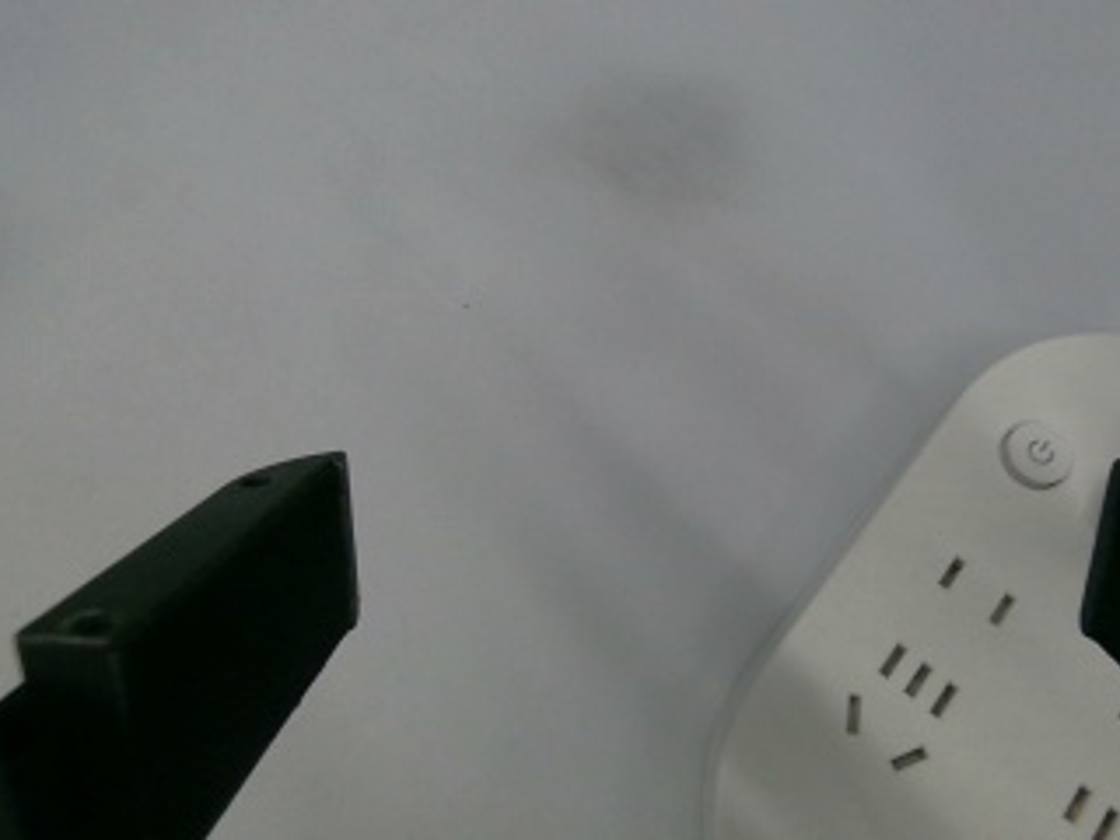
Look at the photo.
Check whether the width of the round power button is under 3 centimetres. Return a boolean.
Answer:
true
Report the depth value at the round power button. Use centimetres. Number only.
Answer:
17.8
